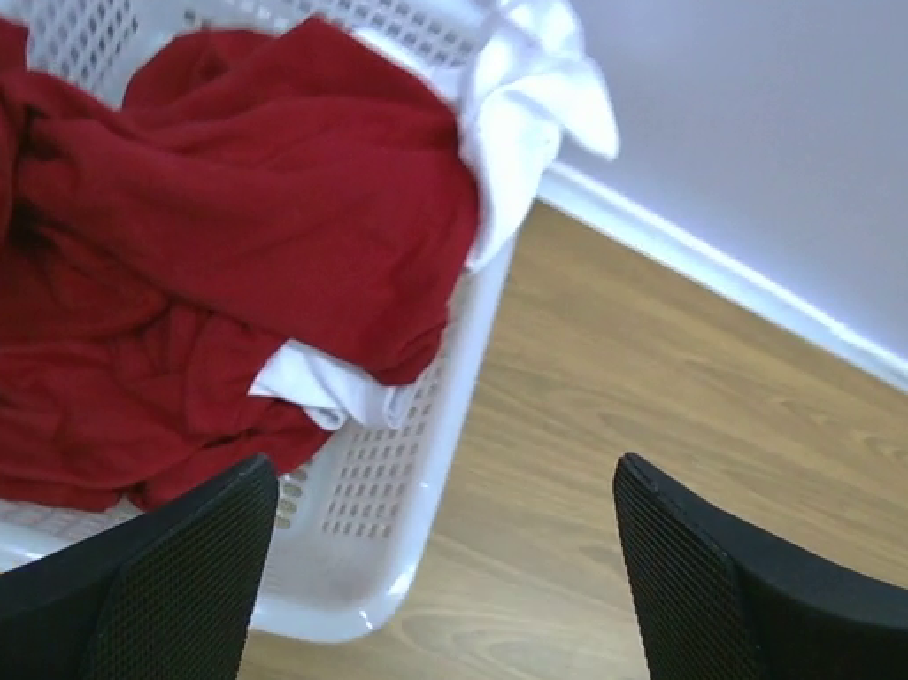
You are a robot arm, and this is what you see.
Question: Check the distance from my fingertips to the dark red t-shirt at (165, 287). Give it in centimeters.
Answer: 22

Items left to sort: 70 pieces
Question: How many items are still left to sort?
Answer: 70 pieces

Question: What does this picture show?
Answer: Red and white cloth items lie in a white plastic basket on a wood-look floor beside a pale wall, with two dark gripper fingers at the bottom.

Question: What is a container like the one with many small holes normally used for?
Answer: It is used for holding and carrying laundry.

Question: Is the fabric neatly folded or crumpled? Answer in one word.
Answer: Crumpled

